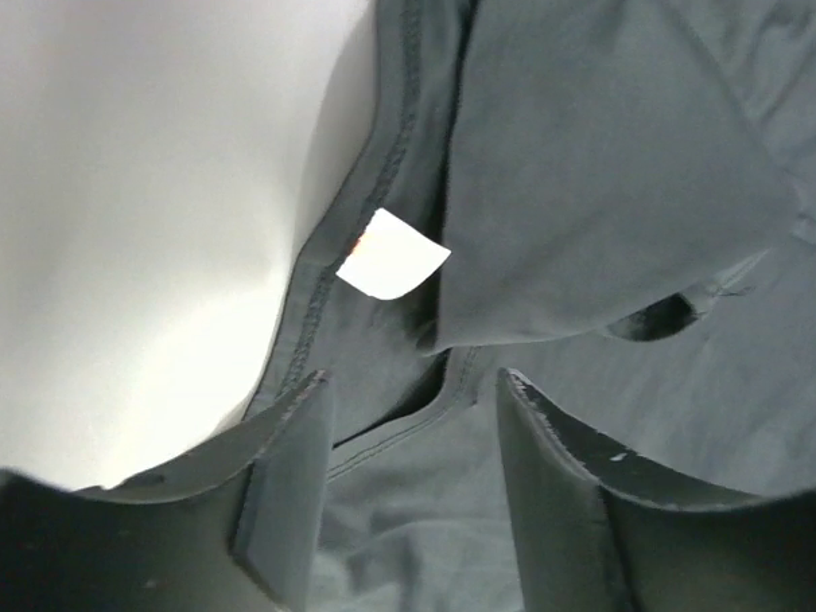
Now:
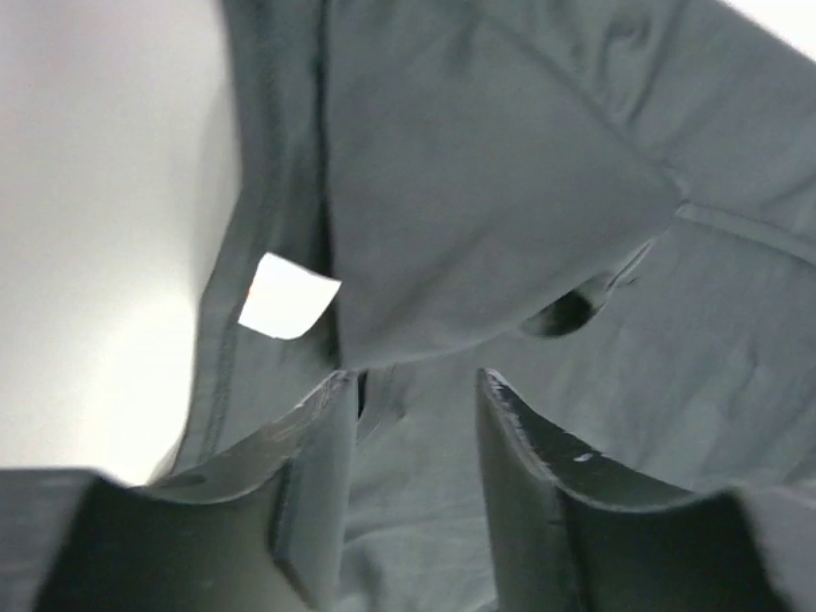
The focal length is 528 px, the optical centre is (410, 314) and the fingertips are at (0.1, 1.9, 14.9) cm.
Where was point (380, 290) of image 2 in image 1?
[485, 264]
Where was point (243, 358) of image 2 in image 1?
[329, 318]
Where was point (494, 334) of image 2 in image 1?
[587, 328]
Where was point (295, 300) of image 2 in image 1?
[401, 261]
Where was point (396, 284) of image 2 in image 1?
[501, 260]
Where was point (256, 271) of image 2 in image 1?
[367, 225]
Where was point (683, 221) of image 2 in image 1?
[792, 236]
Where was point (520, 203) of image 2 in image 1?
[638, 192]
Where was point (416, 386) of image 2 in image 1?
[495, 373]
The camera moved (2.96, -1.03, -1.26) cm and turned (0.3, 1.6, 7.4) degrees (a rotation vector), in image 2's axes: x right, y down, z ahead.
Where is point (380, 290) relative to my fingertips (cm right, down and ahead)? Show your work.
In image 1: (485, 264)
Lens distortion: small
With the camera's turn undone = (485, 264) rotated by (-0.3, -1.6, -7.4) degrees = (463, 259)
Disparity in x = 463 − 380 = 83 px
Pixels from centre = 463 − 410 = 53 px
Depth = (focal length × move right − pixels from centre × move ahead) ÷ disparity = (528 × 2.96 − 53 × (-1.26)) ÷ 83 = (1562.88 − (-66.78)) ÷ 83 = 1629.66 ÷ 83 = 19.6 cm
Right of the camera = (x − centre x) × depth ÷ focal length = (380 − 410) × 19.6 ÷ 528 = -1.1 cm
Down from the camera = (y − centre y) × depth ÷ focal length = (290 − 314) × 19.6 ÷ 528 = -0.9 cm
From the fingertips = (right, down, depth) − fingertips = (-1.1, -0.9, 19.6) − (0.1, 1.9, 14.9) = (-1.2, -2.8, 4.7) cm
Would the fingertips close on that exact spot? no
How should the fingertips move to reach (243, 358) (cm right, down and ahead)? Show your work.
In image 1: (329, 318)
Lens distortion: small
With the camera's turn undone = (329, 318) rotated by (-0.3, -1.6, -7.4) degrees = (315, 332)
Disparity in x = 315 − 243 = 72 px
Pixels from centre = 315 − 410 = -95 px
Depth = (focal length × move right − pixels from centre × move ahead) ÷ disparity = (528 × 2.96 − (-95) × (-1.26)) ÷ 72 = (1562.88 − 119.7) ÷ 72 = 1443.18 ÷ 72 = 20.0 cm
Right of the camera = (x − centre x) × depth ÷ focal length = (243 − 410) × 20.0 ÷ 528 = -6.3 cm
Down from the camera = (y − centre y) × depth ÷ focal length = (358 − 314) × 20.0 ÷ 528 = 1.7 cm
From the fingertips = (right, down, depth) − fingertips = (-6.3, 1.7, 20.0) − (0.1, 1.9, 14.9) = (-6.4, -0.2, 5.1) cm
Would the fingertips close on that exact spot? no
